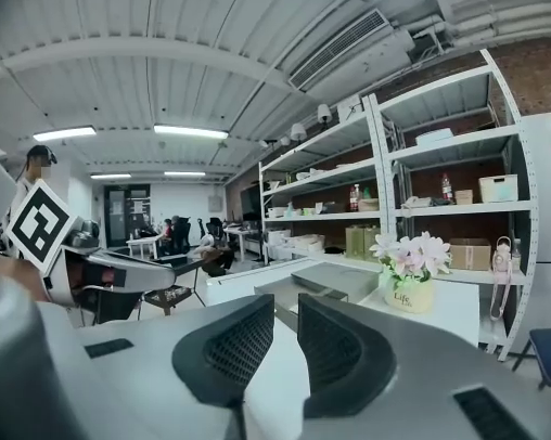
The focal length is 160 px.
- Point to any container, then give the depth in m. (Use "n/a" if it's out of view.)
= (320, 283), 0.45 meters
